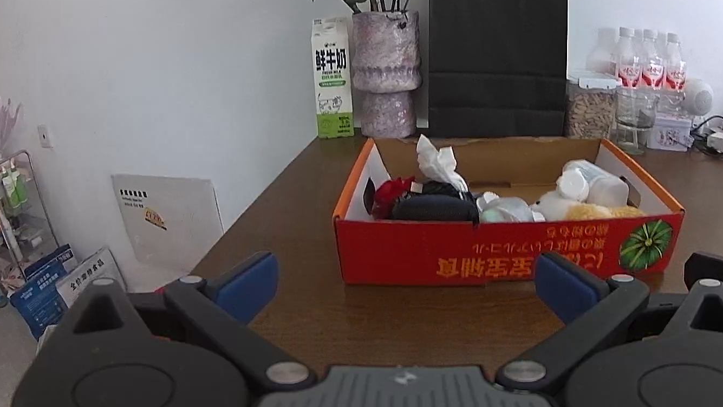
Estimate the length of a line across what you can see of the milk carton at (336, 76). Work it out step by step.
Actual size ≈ 7.0 cm
Edge pixels: (314, 78), (350, 76)
Apparent size = √((350 - 314)² + (78 - 76)²) = 36 px
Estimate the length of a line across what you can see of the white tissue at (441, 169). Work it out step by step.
Actual size ≈ 3.7 cm
Edge pixels: (436, 181), (451, 148)
Apparent size = √((451 - 436)² + (181 - 148)²) = 36 px
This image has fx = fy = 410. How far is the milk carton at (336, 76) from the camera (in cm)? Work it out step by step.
Depth = focal length × actual size / apparent size = 410 × 7.0 / 36 = 79.7 cm
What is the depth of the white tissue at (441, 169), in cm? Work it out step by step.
Depth = focal length × actual size / apparent size = 410 × 3.7 / 36 = 42.1 cm
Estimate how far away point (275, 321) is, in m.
0.312
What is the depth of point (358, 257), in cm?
34.4
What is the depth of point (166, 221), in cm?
104.9
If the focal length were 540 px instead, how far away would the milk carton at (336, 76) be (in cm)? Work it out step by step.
Depth = focal length × actual size / apparent size = 540 × 7.0 / 36 = 105.0 cm
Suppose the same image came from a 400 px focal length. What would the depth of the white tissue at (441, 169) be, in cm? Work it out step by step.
Depth = focal length × actual size / apparent size = 400 × 3.7 / 36 = 41.1 cm
